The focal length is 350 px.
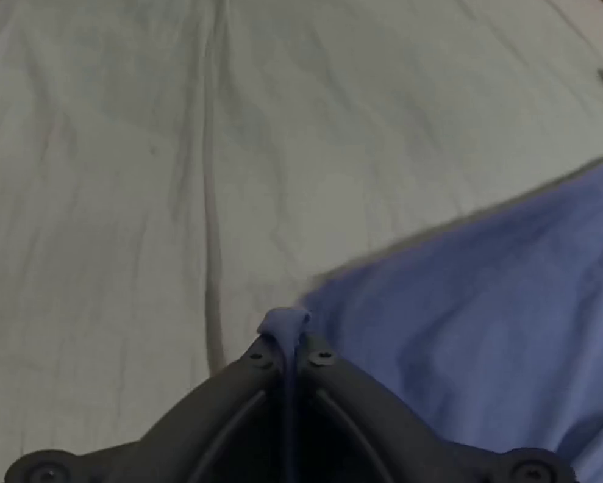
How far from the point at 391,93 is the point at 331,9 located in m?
0.126

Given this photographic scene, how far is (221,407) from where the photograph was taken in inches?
2.88

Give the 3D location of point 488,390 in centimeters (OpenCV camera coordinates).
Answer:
(9.3, 7.7, 14.9)

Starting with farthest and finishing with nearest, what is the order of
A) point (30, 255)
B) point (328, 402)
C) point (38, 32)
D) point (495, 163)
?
point (38, 32), point (495, 163), point (30, 255), point (328, 402)

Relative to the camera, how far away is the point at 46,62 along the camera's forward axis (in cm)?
23.7

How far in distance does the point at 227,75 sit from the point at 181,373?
0.201m

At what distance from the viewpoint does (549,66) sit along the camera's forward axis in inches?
10.78

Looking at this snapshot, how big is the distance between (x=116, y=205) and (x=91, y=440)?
129mm

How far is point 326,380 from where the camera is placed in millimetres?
82

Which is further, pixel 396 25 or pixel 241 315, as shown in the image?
pixel 396 25

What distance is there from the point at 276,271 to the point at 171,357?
0.219ft

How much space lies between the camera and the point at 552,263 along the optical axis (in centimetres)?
17.8

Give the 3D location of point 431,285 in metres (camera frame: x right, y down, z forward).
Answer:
(0.066, 0.023, 0.170)

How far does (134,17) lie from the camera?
0.266 metres

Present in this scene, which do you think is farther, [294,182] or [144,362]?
[294,182]

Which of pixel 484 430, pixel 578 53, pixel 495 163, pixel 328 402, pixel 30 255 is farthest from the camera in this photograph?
pixel 578 53

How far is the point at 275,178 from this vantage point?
0.640ft

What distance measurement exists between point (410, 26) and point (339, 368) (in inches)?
12.37

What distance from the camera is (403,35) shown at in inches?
10.51

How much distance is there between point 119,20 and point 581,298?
44.9 cm

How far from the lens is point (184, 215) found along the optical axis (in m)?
0.182

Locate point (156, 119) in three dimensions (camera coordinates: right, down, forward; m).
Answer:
(-0.098, -0.081, 0.210)

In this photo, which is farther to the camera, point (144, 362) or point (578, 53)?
point (578, 53)
